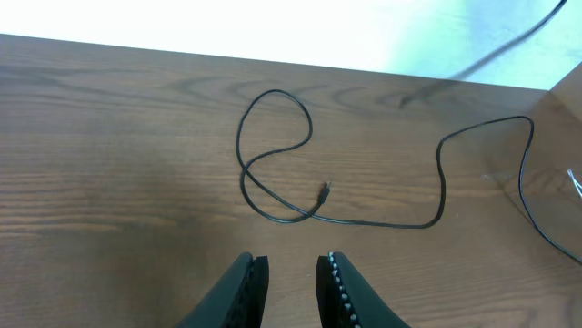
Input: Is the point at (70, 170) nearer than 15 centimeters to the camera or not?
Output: Nope
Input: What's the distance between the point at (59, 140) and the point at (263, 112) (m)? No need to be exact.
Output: About 0.29 meters
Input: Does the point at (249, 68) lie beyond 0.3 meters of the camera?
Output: Yep
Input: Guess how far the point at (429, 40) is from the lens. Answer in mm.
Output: About 667 millimeters
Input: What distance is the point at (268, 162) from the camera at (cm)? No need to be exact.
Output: About 45 centimeters
